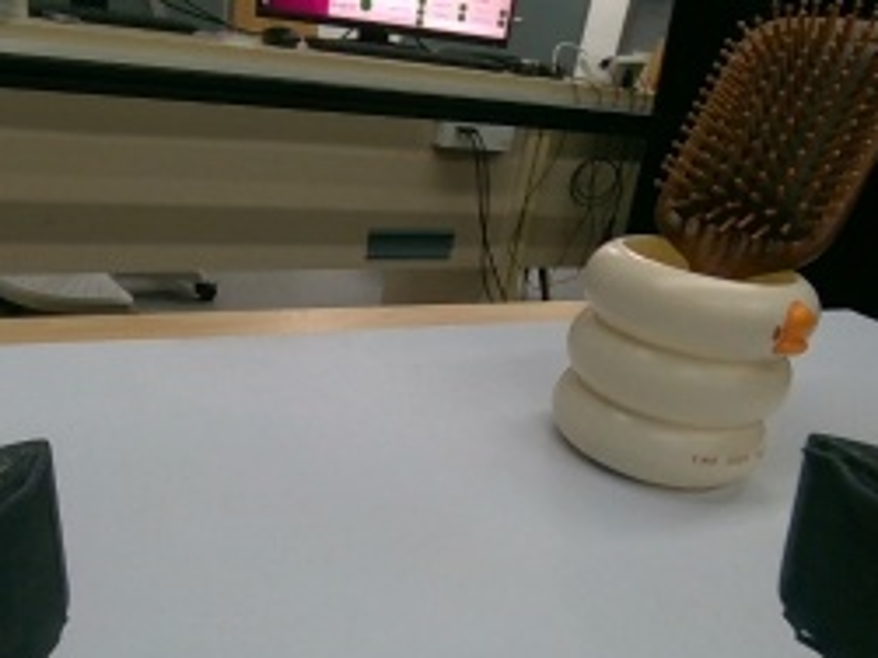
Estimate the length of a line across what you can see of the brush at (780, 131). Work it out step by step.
Real size: about 8.4 cm
Edges: (701, 91), (866, 176)
Apparent size = sqrt((866 - 701)^2 + (176 - 91)^2) = 186 px
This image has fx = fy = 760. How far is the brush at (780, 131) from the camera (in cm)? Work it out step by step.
Distance from the camera = focal length * real size / apparent size = 760 * 8.4 / 186 = 34.3 cm
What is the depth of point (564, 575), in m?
0.288
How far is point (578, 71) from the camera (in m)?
1.725
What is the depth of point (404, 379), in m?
0.434
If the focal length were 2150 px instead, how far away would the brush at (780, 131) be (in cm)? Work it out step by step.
Distance from the camera = focal length * real size / apparent size = 2150 * 8.4 / 186 = 97.1 cm
